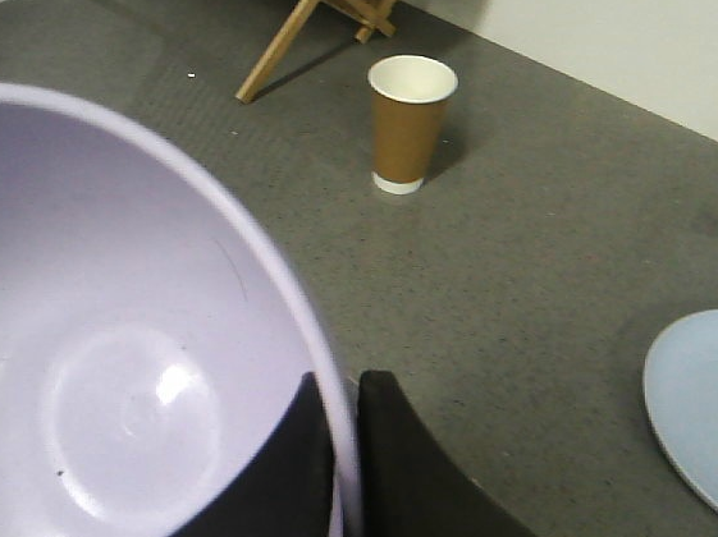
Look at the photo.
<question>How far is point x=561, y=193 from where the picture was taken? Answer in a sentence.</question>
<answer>Relative to the camera, point x=561, y=193 sits at a depth of 0.738 meters.</answer>
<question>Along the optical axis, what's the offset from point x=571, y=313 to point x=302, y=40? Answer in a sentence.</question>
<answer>How much farther point x=302, y=40 is than point x=571, y=313 from the camera: 0.341 meters.</answer>
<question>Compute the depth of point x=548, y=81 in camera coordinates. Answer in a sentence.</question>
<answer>The depth at point x=548, y=81 is 0.909 meters.</answer>
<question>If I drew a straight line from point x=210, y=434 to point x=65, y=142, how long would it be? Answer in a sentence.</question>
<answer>Between point x=210, y=434 and point x=65, y=142, the distance is 0.081 meters.</answer>
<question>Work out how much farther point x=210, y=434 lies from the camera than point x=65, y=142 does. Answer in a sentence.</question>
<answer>Subtracting the depth of point x=65, y=142 from that of point x=210, y=434 gives 0.034 meters.</answer>
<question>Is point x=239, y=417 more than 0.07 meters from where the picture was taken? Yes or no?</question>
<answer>yes</answer>
